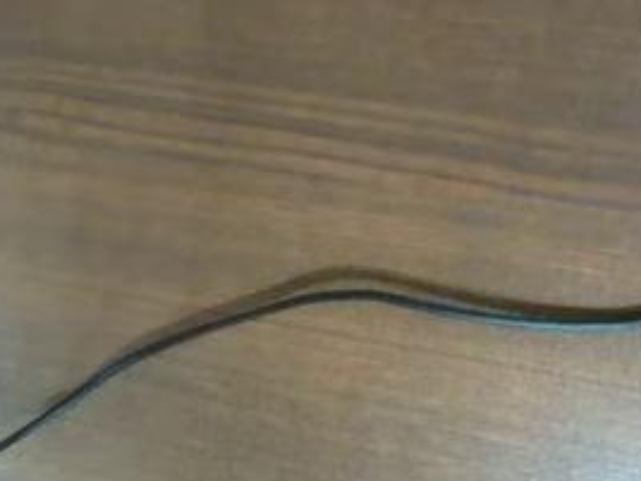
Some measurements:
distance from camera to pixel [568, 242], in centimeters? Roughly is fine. Estimated at 34 centimeters.
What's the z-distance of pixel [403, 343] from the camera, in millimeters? It's about 351 millimeters away.
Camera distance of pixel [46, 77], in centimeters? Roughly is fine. The depth is 37 centimeters.
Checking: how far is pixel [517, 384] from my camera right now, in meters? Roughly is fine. 0.34 meters, roughly.
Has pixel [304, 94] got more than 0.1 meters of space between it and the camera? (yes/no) yes
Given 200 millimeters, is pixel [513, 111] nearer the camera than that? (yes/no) no
